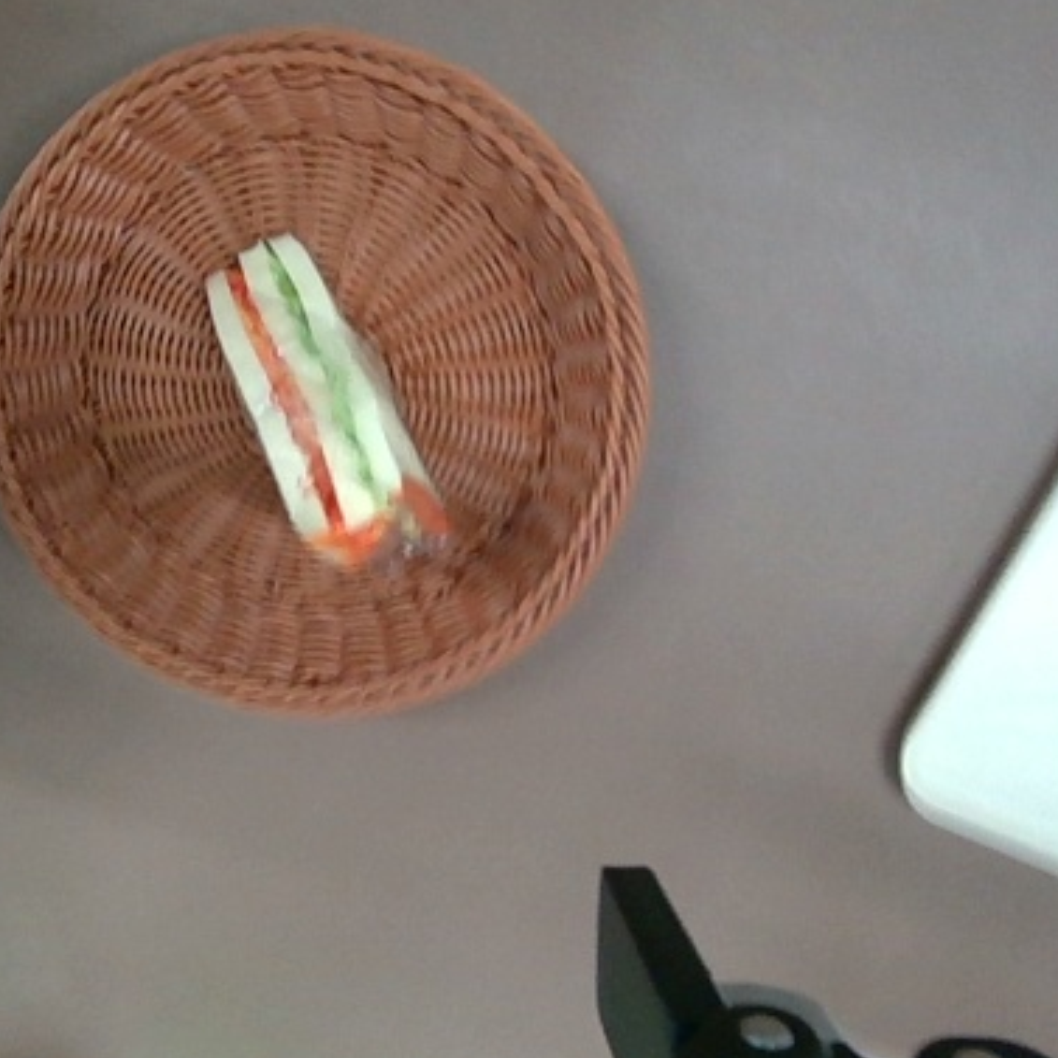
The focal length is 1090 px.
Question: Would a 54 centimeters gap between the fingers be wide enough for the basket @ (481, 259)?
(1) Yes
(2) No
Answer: (1)

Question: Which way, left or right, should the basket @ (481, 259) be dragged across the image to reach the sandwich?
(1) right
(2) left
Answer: (2)

